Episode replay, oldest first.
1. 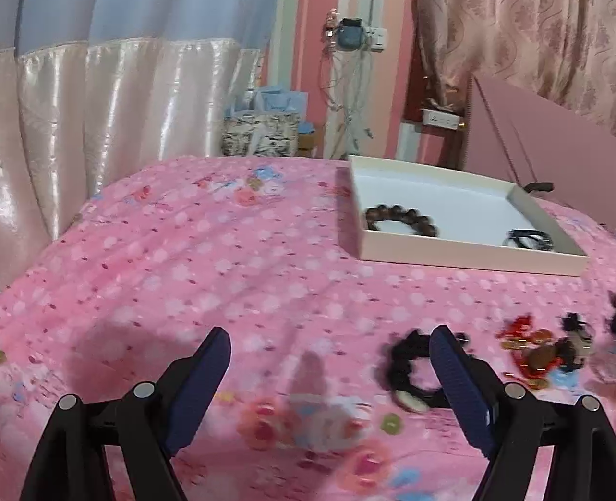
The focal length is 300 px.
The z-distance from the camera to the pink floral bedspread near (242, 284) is 24.5cm.
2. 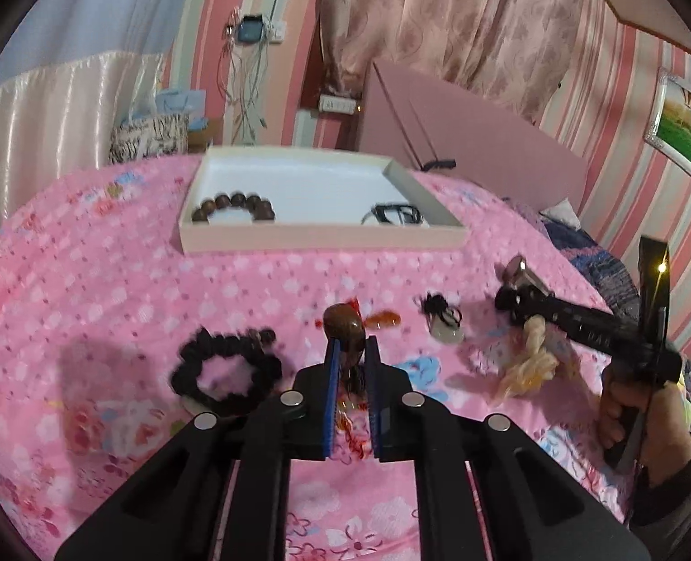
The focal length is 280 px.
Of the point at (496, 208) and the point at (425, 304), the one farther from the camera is the point at (496, 208).
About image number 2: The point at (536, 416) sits 17.2cm from the camera.
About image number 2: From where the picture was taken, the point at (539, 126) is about 121.5cm away.
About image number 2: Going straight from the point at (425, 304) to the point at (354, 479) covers 16.6cm.
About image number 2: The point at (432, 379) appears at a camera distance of 19.0cm.
